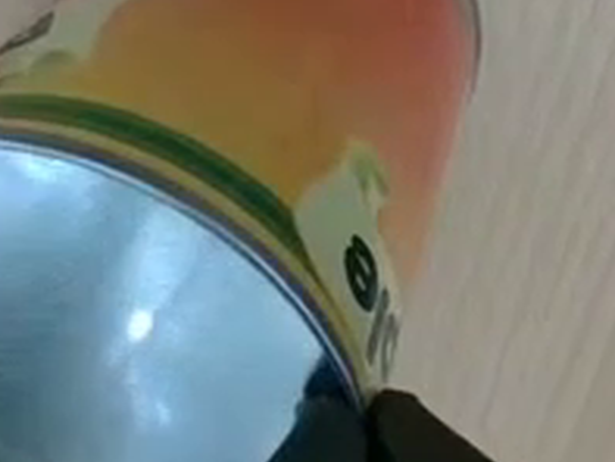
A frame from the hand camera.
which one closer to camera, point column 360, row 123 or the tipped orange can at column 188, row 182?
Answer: The closer one is the tipped orange can at column 188, row 182.
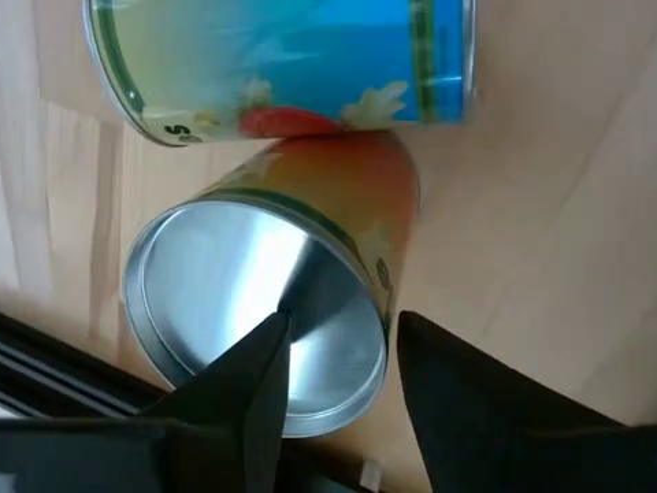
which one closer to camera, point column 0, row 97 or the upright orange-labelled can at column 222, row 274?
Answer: The closer one is the upright orange-labelled can at column 222, row 274.
